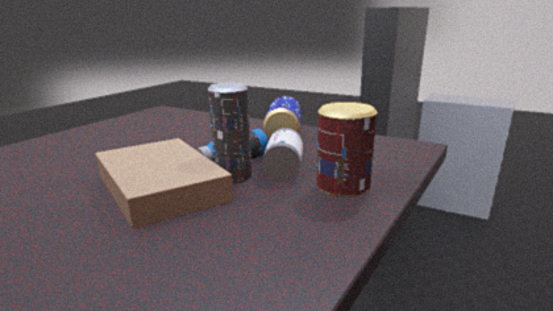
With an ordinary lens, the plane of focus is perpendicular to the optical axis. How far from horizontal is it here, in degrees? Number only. 71
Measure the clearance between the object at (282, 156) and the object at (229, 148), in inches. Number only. 0.7
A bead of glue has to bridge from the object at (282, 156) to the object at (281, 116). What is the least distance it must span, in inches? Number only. 1.7
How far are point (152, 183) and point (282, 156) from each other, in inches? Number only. 7.1
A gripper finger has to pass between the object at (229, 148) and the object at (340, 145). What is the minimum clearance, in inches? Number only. 3.8
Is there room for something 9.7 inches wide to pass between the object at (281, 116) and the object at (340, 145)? nope
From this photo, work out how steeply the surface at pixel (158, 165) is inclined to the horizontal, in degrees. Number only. 0
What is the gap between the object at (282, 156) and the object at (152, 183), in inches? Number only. 2.6
